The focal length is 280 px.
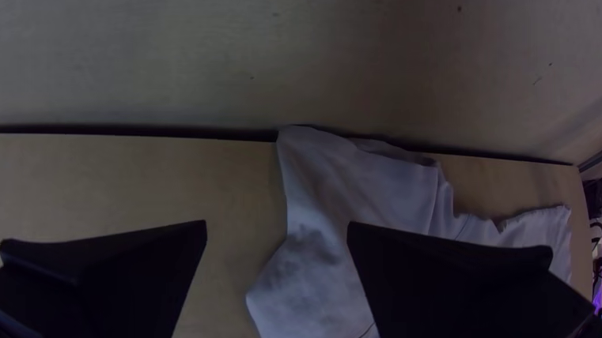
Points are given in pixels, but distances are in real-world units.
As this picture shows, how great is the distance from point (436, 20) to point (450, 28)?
1.4cm

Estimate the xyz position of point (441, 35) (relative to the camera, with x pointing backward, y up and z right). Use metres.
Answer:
(-0.142, 0.084, 0.092)

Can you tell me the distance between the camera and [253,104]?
198 millimetres

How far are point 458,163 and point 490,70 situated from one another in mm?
134

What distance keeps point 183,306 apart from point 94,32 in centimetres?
18.3

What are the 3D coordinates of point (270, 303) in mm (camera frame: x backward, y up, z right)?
(-158, -86, -17)

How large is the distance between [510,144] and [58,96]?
1.696 feet

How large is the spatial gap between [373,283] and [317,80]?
137 mm

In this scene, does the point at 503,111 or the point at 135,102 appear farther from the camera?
the point at 503,111

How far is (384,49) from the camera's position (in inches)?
6.12

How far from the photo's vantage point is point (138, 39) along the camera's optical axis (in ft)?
0.40

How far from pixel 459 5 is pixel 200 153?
0.20 meters

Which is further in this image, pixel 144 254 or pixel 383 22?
pixel 383 22

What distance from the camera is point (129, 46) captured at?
0.412ft

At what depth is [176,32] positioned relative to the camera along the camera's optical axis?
0.12m

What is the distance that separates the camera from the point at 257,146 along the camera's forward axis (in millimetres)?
213

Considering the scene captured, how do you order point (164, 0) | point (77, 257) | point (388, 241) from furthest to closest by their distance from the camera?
point (164, 0)
point (388, 241)
point (77, 257)

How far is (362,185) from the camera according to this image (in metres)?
0.23

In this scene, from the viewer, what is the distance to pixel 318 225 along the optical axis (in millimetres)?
187

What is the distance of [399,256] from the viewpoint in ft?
0.24

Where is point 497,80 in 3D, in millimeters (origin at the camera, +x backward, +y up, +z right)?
(-183, 73, 173)

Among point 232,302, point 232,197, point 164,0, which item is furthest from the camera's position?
point 232,197

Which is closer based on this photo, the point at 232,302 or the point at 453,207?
the point at 232,302
